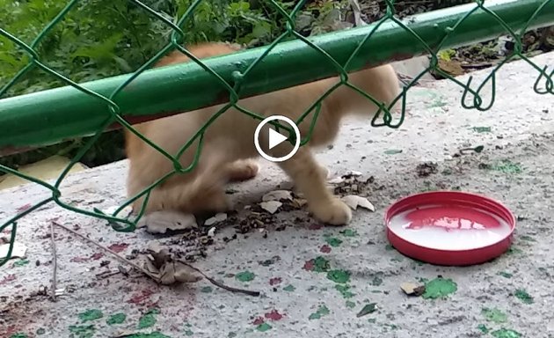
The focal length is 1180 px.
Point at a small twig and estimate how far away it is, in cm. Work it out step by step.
Location: (149, 274)
Opposite edges: (51, 224), (258, 295)
Span in the image = sqrt((258 - 51)^2 + (295 - 224)^2) = 219 px
True span: about 16.3 cm
Depth = focal length * true span / span in the image = 1180 * 16.3 / 219 = 87.8 cm
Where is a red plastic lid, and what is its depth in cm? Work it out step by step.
Location: (449, 228)
Opposite edges: (386, 224), (513, 231)
Span in the image = sqrt((513 - 386)^2 + (231 - 224)^2) = 127 px
True span: about 10.3 cm
Depth = focal length * true span / span in the image = 1180 * 10.3 / 127 = 95.7 cm
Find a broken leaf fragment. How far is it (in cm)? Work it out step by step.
Location: (166, 222)
Opposite edges: (136, 223), (195, 220)
Span in the image = sqrt((195 - 136)^2 + (223 - 220)^2) = 59 px
True span: about 4.9 cm
Depth = focal length * true span / span in the image = 1180 * 4.9 / 59 = 98.0 cm
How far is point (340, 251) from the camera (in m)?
0.935
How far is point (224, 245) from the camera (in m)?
0.952
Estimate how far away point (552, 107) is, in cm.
119.5
